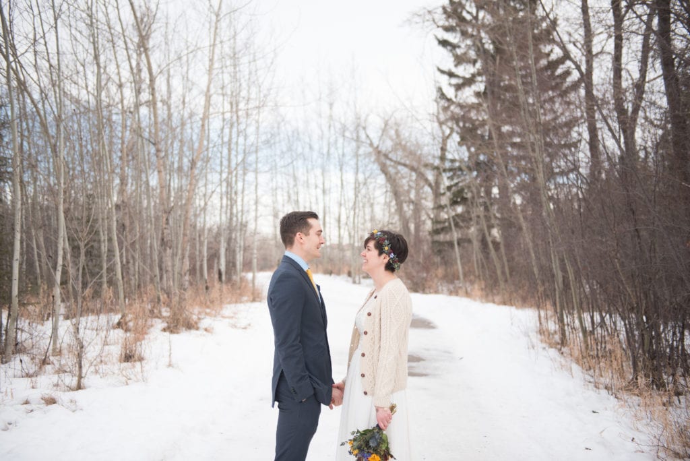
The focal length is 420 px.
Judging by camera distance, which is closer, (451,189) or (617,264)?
(617,264)

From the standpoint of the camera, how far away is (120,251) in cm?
1119

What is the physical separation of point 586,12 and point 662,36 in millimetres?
2073

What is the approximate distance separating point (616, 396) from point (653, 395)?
50cm

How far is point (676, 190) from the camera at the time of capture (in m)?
4.21

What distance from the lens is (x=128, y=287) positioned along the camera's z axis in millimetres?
10781

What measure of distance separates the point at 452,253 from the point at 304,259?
1989 cm

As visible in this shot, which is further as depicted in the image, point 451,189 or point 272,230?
point 272,230

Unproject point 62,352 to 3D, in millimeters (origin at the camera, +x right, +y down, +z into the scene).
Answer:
(-3781, 1627, 5566)

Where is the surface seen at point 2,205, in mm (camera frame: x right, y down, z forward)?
(-5219, -375, 6340)

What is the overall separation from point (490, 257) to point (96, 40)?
16229 millimetres

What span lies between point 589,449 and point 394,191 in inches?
748

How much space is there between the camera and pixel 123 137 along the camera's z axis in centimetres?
880

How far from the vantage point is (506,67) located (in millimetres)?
7934

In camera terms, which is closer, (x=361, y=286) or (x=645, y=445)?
(x=645, y=445)

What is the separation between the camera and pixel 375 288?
279 centimetres

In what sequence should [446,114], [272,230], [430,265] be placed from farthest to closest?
1. [272,230]
2. [430,265]
3. [446,114]

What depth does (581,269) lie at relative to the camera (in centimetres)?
593

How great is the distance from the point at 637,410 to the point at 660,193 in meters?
2.22

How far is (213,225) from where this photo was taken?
2552 centimetres

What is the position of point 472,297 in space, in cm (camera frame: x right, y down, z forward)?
(443, 233, 1444)

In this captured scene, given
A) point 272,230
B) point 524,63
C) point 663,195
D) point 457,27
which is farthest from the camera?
point 272,230

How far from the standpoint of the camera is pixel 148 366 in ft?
18.2
